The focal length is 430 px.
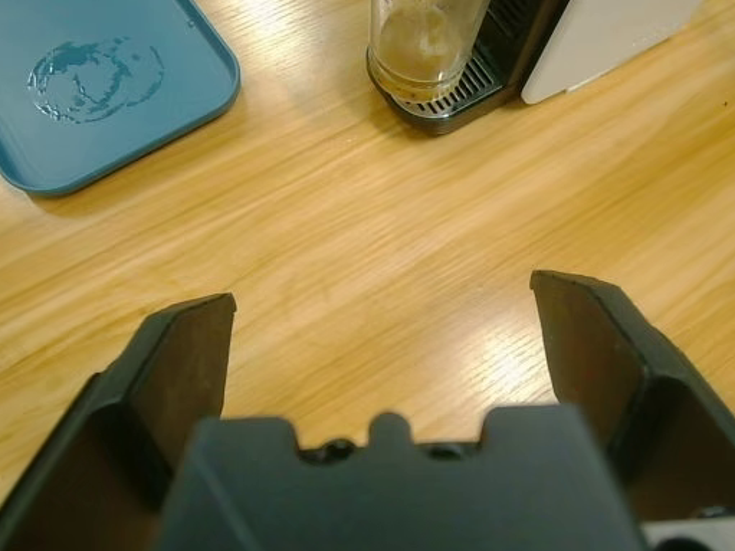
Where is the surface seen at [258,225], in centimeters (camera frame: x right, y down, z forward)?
(-7.3, -3.3, 29.3)

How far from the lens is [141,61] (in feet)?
1.069

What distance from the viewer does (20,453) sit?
23.5 cm

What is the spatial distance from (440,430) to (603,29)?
28.2cm

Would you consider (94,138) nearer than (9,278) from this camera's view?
No

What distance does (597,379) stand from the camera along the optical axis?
0.087m

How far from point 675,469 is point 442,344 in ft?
0.674

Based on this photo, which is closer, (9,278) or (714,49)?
(9,278)

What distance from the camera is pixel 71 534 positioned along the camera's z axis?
6.1 centimetres

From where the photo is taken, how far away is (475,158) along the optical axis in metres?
0.323

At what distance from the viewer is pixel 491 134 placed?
1.087 feet

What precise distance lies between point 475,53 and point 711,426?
12.27 inches

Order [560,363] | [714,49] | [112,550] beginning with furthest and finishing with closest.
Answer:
[714,49], [560,363], [112,550]

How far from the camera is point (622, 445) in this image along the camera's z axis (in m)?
0.078

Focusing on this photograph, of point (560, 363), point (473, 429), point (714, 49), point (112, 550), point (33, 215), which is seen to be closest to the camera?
point (112, 550)

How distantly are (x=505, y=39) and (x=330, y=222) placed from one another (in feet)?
0.533

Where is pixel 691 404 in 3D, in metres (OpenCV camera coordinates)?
(0.054, 0.021, 0.067)

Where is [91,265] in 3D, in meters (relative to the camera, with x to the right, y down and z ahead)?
(-0.174, -0.006, 0.275)

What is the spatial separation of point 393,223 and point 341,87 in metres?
0.114

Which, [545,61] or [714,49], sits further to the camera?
[714,49]

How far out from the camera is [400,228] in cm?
30.0

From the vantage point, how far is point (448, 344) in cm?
27.5

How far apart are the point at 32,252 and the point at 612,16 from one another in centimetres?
39.7
